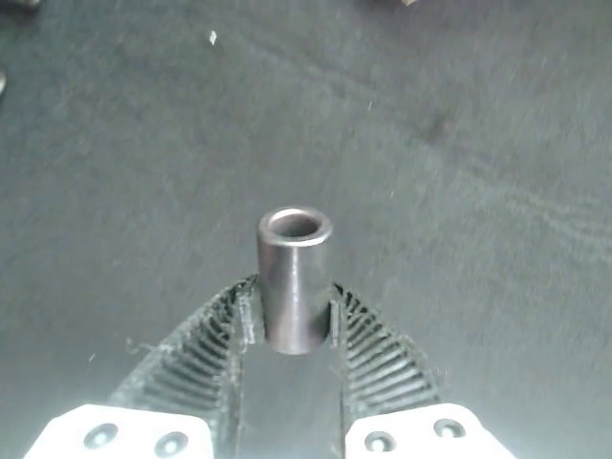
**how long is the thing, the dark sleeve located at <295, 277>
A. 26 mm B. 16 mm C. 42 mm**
C

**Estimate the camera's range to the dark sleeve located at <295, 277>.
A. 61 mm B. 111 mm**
B

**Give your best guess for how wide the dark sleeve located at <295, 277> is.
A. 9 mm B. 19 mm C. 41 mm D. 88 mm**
B

